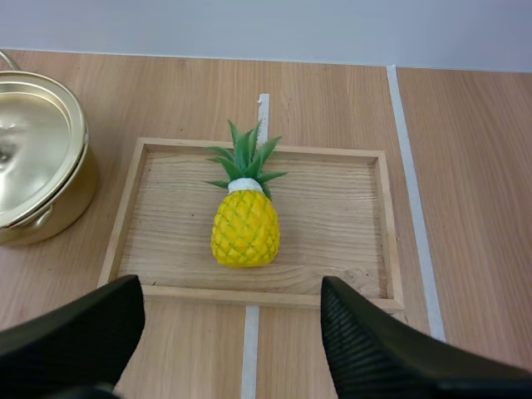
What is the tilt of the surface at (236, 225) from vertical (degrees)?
75
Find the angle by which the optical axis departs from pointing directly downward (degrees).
26
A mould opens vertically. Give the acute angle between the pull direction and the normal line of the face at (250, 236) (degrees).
14
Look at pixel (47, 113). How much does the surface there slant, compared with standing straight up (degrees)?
80
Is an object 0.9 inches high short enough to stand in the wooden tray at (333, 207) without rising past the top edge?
no
